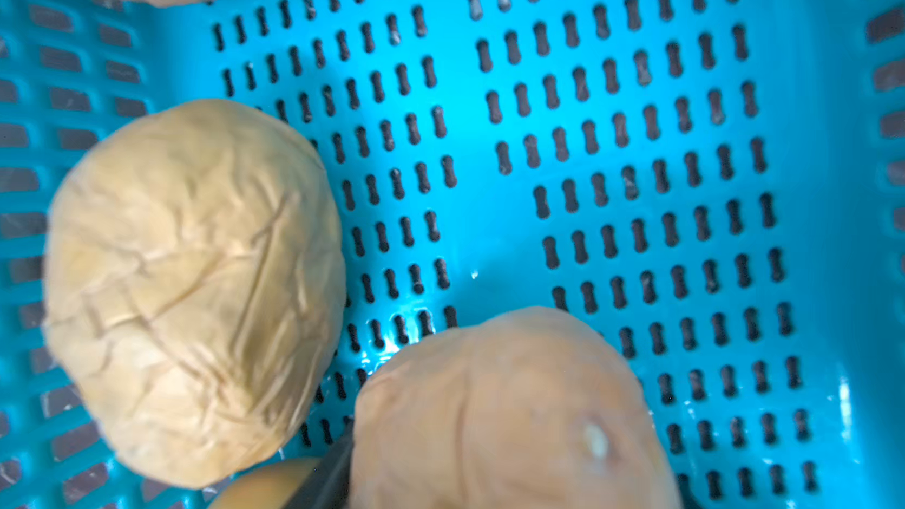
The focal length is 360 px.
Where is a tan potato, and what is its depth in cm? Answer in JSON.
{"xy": [508, 456], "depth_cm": 5.7}
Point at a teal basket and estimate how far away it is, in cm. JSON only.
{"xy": [667, 120], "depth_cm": 10.8}
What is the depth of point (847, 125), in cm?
9.4
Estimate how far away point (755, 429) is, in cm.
10.9
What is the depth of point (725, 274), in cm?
10.8
